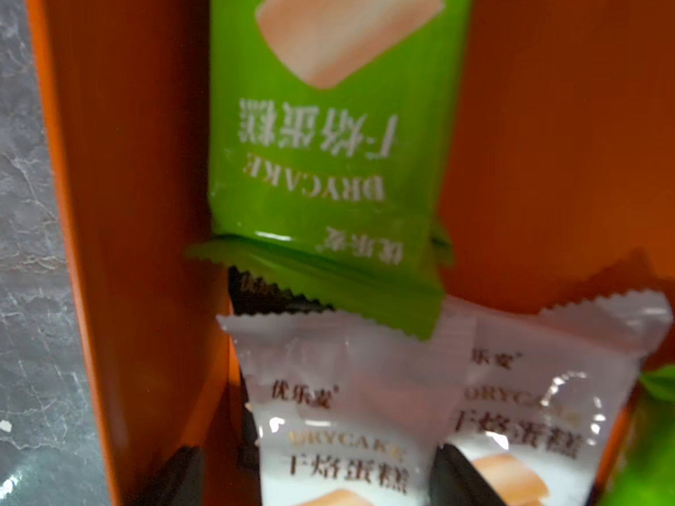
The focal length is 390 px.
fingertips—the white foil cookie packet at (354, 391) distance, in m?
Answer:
0.024 m.
